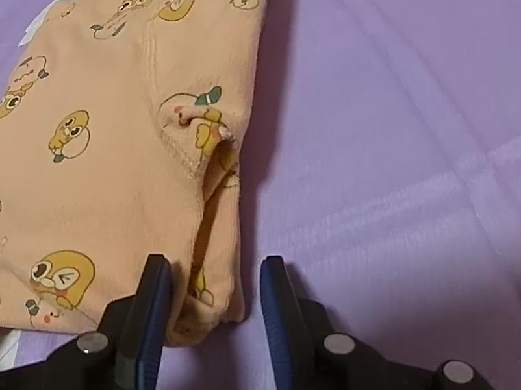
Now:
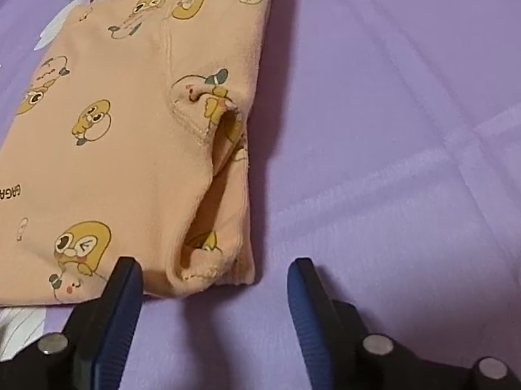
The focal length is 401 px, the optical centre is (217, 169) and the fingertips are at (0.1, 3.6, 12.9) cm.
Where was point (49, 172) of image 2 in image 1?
[28, 188]
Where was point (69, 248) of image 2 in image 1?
[47, 278]
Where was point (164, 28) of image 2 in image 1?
[149, 29]
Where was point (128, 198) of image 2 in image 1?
[111, 228]
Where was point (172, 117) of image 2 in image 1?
[159, 140]
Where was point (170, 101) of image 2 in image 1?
[157, 122]
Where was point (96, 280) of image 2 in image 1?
[77, 315]
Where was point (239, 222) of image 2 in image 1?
[230, 261]
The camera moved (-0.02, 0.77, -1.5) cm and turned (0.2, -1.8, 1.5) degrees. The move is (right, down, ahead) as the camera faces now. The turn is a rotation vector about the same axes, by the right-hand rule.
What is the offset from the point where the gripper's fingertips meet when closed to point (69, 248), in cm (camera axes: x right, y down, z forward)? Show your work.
In image 1: (47, 278)
Lens distortion: too large to triangulate
Estimated depth ~ 15.4 cm
Right of the camera ~ -6.1 cm
Down from the camera ~ 3.3 cm
Offset = (right, down, depth) - fingertips = (-6.1, 3.3, 15.4) - (0.1, 3.6, 12.9) = (-6.2, -0.3, 2.5) cm
Is that point where the fingertips would close? no
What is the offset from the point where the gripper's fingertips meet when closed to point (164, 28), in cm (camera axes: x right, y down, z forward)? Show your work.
In image 1: (149, 29)
Lens distortion: small
Without the rotation = (149, 29) rotated by (-0.2, 1.8, -1.5) degrees = (158, 33)
Parallax in x = 158 - 164 = -6 px, too small to triangulate
Estimated depth ~ 20.4 cm
Right of the camera ~ -2.9 cm
Down from the camera ~ -7.6 cm
Offset = (right, down, depth) - fingertips = (-2.9, -7.6, 20.4) - (0.1, 3.6, 12.9) = (-3.0, -11.2, 7.5) cm
Is that point where the fingertips would close? no
